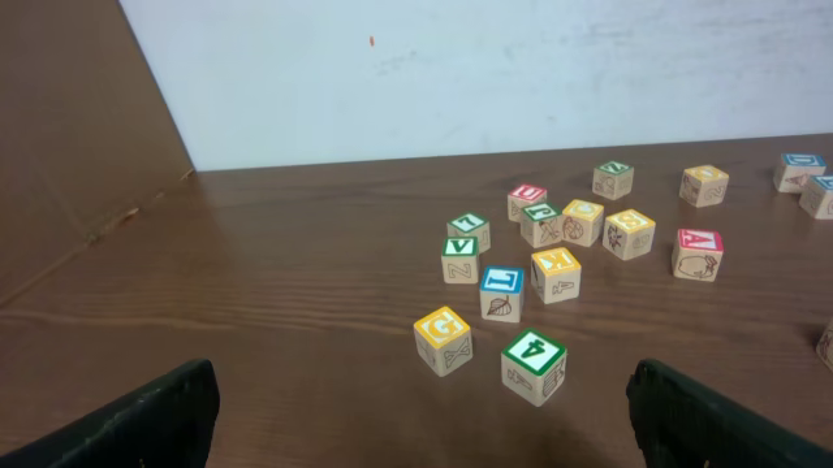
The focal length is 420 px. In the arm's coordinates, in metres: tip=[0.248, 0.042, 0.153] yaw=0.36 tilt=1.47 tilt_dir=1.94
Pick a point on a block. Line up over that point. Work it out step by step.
Block: at (534, 356)
Spot straight below the gripper: below the picture
Gap right in the picture ≈ 0.055 m
Gap up in the picture ≈ 0.118 m
Picture right, in the arm's axes = (cos(yaw), sin(yaw)) = (cos(0.36), sin(0.36)) = (0.936, 0.352)
Picture up, in the arm's axes = (-sin(yaw), cos(yaw)) = (-0.352, 0.936)
Move = gap right × picture right + gap up × picture up = 0.055 × (0.936, 0.352) + 0.118 × (-0.352, 0.936) = (0.010, 0.130) m
New position = tip + move = (0.248, 0.042) + (0.010, 0.130) = (0.258, 0.172) m
Length of the move = √(0.010² + 0.130²) = 0.130 m
Lined up to begin with (within 0.02 m)? 0.130 ≥ 0.02, so no
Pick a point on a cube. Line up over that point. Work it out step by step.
Cube: at (629, 226)
Spot straight below the gripper: below the picture
Gap right in the picture ≈ 0.165 m
Gap up in the picture ≈ 0.247 m
Picture right, in the arm's axes = (cos(yaw), sin(yaw)) = (cos(0.36), sin(0.36)) = (0.936, 0.352)
Picture up, in the arm's axes = (-sin(yaw), cos(yaw)) = (-0.352, 0.936)
Move = gap right × picture right + gap up × picture up = 0.165 × (0.936, 0.352) + 0.247 × (-0.352, 0.936) = (0.067, 0.289) m
New position = tip + move = (0.248, 0.042) + (0.067, 0.289) = (0.315, 0.331) m
Length of the move = √(0.067² + 0.289²) = 0.297 m
Lined up to begin with (within 0.02 m)? 0.297 ≥ 0.02, so no
